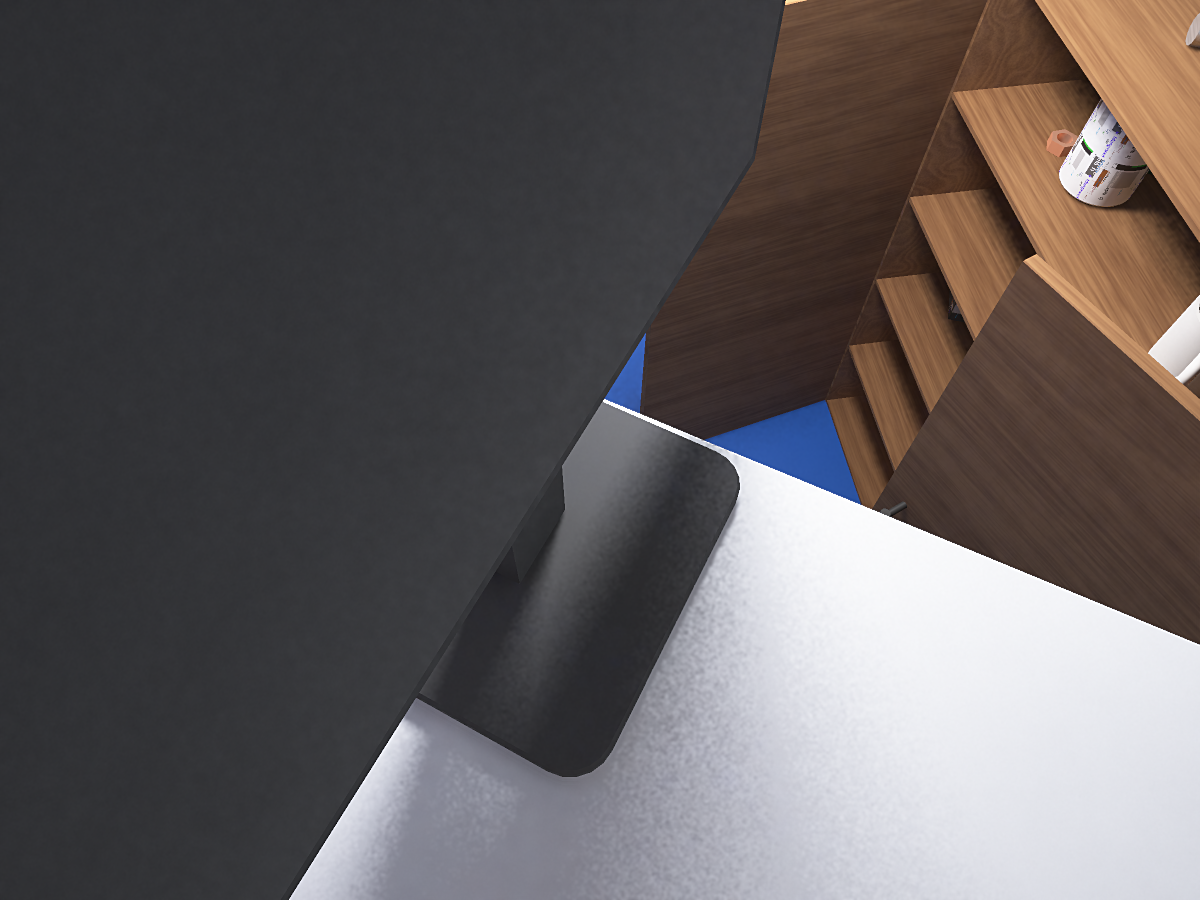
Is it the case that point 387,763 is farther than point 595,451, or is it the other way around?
point 595,451

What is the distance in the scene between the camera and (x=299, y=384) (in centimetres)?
20.7

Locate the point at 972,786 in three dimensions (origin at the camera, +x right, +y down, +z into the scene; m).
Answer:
(0.198, 0.179, 0.459)

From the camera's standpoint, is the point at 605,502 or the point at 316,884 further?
the point at 605,502

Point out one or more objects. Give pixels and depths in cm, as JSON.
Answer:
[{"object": "monitor", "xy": [335, 403], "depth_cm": 22.5}]

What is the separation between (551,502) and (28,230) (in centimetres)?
37.6

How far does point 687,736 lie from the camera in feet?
1.548

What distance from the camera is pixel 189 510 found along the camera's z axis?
189 mm

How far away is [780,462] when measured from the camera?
4.793ft

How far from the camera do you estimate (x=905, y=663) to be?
493 mm

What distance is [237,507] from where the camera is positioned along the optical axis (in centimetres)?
20.5

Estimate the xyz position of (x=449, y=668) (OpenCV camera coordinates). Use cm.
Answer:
(-8.4, 12.2, 48.0)

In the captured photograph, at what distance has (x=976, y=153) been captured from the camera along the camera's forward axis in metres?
1.066

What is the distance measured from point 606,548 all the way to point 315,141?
14.45 inches

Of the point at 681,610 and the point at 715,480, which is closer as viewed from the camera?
the point at 681,610

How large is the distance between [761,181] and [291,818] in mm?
862

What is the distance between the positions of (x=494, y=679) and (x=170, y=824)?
0.816ft

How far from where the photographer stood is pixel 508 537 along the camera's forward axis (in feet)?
1.354
